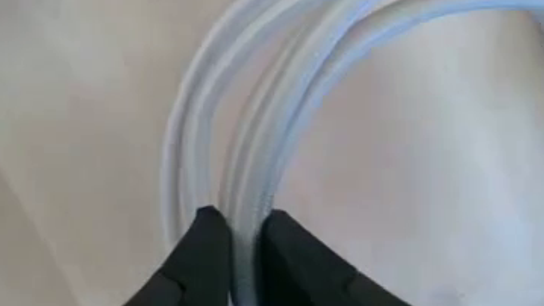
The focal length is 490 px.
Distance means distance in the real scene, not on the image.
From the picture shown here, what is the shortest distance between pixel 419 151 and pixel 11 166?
0.170m

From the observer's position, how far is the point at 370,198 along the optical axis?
0.221 m

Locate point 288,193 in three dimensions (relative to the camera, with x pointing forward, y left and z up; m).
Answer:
(0.206, -0.006, -0.016)

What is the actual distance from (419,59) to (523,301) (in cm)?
12.8

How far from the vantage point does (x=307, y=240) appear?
9.1 cm

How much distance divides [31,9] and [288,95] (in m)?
0.116

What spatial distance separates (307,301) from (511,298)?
0.217 meters

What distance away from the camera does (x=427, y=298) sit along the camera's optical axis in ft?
0.767

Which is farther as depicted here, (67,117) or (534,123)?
(534,123)

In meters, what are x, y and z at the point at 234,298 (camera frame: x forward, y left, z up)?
(0.099, 0.008, -0.029)

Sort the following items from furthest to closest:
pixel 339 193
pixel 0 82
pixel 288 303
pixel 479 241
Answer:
pixel 479 241 → pixel 339 193 → pixel 0 82 → pixel 288 303

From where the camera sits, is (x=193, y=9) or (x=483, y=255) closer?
(x=193, y=9)

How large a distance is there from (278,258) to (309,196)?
12.6 cm

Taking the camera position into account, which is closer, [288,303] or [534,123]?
[288,303]

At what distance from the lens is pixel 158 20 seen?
18.3 centimetres

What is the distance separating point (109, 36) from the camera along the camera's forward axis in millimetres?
176

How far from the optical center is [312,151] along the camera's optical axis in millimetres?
209

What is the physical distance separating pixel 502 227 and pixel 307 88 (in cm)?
18.3

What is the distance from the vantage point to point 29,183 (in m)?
0.165

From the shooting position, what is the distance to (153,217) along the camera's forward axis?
18.4 centimetres

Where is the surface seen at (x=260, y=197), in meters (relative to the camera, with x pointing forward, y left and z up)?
(0.100, 0.003, -0.009)

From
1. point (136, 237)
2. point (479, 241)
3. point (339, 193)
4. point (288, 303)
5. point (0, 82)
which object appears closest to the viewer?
point (288, 303)

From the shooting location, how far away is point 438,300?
0.774ft
